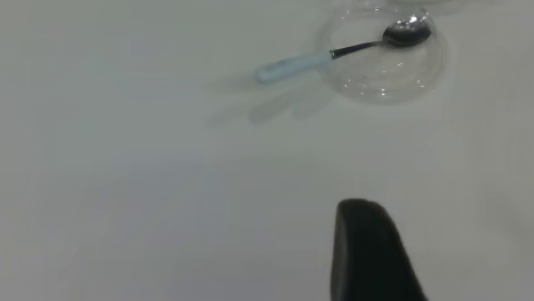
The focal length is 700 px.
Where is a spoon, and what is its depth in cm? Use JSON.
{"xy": [407, 33], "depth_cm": 49.7}
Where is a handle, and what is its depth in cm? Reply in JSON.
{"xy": [280, 69], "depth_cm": 48.6}
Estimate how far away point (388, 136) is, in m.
0.450
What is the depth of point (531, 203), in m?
0.413
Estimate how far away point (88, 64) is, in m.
0.509
